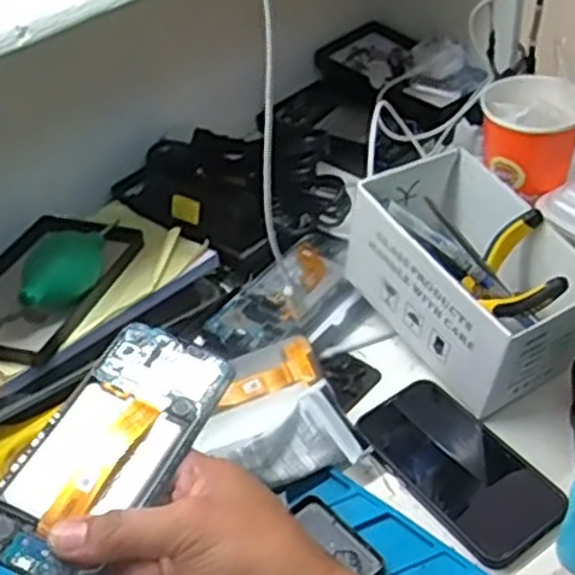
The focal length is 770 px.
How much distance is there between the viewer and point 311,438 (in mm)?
533

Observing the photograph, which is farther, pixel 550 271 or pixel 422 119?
pixel 422 119

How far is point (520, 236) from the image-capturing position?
1.864 feet

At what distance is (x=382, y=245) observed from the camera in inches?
23.09

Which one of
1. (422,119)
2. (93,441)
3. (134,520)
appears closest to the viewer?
(134,520)

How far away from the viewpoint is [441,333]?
1.805 ft

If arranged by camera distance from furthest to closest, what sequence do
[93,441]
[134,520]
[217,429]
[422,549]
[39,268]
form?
[39,268]
[217,429]
[422,549]
[93,441]
[134,520]

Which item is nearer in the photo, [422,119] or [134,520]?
[134,520]

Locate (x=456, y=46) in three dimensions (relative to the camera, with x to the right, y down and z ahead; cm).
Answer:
(18.2, -25.4, 85.1)

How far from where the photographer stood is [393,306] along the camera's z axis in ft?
1.973

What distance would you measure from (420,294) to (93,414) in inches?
9.84

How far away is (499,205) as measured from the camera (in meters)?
0.587

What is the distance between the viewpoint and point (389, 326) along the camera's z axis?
0.619 metres

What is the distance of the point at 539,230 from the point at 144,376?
308 millimetres

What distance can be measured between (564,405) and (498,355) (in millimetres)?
85

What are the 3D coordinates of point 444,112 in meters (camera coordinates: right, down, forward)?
(0.160, -0.174, 0.798)

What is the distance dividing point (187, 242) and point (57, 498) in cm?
33.8

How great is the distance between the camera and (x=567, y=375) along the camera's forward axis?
56.0 cm

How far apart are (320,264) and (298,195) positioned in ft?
0.211

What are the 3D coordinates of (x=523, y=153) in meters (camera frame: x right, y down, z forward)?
(0.195, -0.109, 0.639)

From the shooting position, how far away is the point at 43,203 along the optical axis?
760mm

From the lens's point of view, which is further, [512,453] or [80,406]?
[512,453]

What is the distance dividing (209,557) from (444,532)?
20.5 centimetres
